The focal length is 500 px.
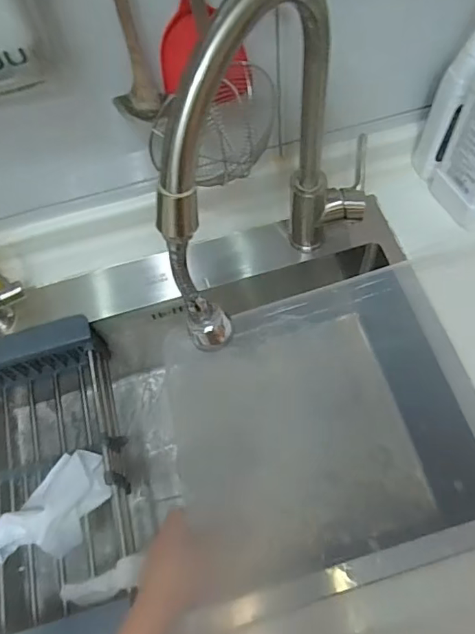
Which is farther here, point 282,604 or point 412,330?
point 412,330

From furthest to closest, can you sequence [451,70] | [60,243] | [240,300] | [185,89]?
1. [240,300]
2. [60,243]
3. [451,70]
4. [185,89]

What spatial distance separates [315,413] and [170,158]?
532mm

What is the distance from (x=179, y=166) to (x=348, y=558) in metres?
0.418

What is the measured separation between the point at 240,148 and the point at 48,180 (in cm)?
25.9

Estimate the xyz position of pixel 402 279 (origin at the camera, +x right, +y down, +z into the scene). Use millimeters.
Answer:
(209, -48, 630)

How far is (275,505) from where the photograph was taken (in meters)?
0.728

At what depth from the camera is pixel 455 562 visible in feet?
1.649

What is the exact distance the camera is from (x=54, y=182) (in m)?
0.620

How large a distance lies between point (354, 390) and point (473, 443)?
0.720ft

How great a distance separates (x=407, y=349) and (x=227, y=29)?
1.613 ft

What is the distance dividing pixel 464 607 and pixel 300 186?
0.468 metres

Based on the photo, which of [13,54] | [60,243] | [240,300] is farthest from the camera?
[240,300]

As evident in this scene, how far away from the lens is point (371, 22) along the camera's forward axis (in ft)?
1.740

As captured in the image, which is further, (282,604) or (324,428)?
(324,428)

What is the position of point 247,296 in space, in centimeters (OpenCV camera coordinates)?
(1.6, -3.2, 78.3)

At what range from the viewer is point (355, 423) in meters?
0.744

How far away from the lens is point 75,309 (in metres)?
0.750

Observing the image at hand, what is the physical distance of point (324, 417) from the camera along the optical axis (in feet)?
2.483

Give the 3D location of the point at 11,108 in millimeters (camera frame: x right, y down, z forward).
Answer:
(-235, -217, 526)

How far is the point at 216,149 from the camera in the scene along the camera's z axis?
0.493 metres

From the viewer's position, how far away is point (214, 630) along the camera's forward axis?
0.489 m

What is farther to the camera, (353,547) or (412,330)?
(412,330)
